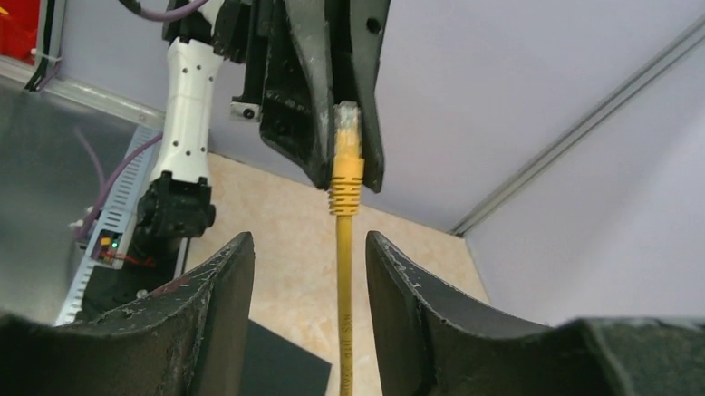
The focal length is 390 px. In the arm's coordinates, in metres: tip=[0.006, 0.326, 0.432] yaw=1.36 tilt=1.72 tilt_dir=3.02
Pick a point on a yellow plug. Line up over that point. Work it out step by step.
Yellow plug: at (348, 162)
Spot straight below the gripper: below the picture
Gap right in the picture ≈ 0.001 m
Gap up in the picture ≈ 0.016 m
Picture right, in the arm's axes = (cos(yaw), sin(yaw)) = (cos(1.36), sin(1.36)) = (0.209, 0.978)
Picture up, in the arm's axes = (-sin(yaw), cos(yaw)) = (-0.978, 0.209)
Move = gap right × picture right + gap up × picture up = 0.001 × (0.209, 0.978) + 0.016 × (-0.978, 0.209) = (-0.015, 0.004) m
Goal = tip + move = (0.006, 0.326) + (-0.015, 0.004) = (-0.009, 0.330) m
Distance to move = √((-0.015)² + 0.004²) = 0.016 m
Lined up already (within 0.02 m)? 0.016 < 0.02, so yes
